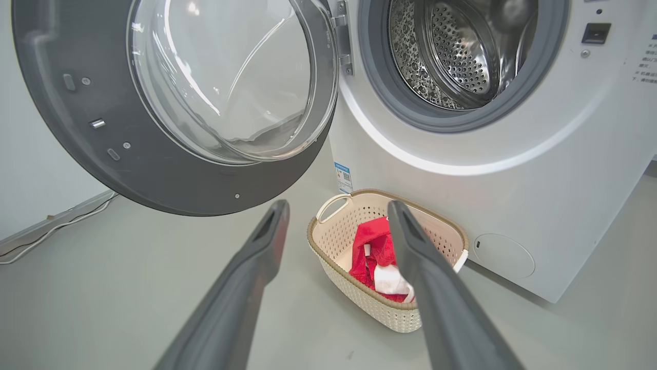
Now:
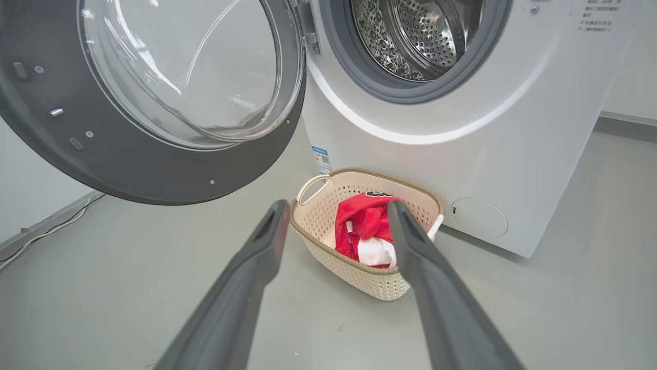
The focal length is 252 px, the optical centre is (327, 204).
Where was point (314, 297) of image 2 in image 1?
[325, 320]
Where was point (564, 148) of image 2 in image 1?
[606, 197]
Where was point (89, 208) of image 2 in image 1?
[112, 202]
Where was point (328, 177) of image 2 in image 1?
[349, 196]
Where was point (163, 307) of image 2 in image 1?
[174, 311]
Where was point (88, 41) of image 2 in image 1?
[134, 52]
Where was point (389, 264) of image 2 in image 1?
[406, 295]
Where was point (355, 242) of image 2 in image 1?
[372, 267]
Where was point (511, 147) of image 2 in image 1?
[547, 189]
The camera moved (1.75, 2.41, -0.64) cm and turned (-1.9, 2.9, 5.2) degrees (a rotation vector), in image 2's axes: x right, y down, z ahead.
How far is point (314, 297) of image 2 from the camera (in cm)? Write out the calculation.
In image 1: (325, 320)
Lens distortion: small
Without the rotation = (325, 320) rotated by (1.9, -2.9, -5.2) degrees = (322, 310)
Shift in y = 310 − 297 = 13 px
Pixels from centre = 310 − 204 = 106 px
Depth = (focal length × move down − pixels from centre × move ahead) ÷ shift = (252 × 2.41 − 106 × (-0.64)) ÷ 13 = (607.32 − (-67.84)) ÷ 13 = 675.16 ÷ 13 = 51.9 cm
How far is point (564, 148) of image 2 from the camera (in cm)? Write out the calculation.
In image 1: (606, 197)
Lens distortion: too large to triangulate
Depth by eye ≈ 33.1 cm
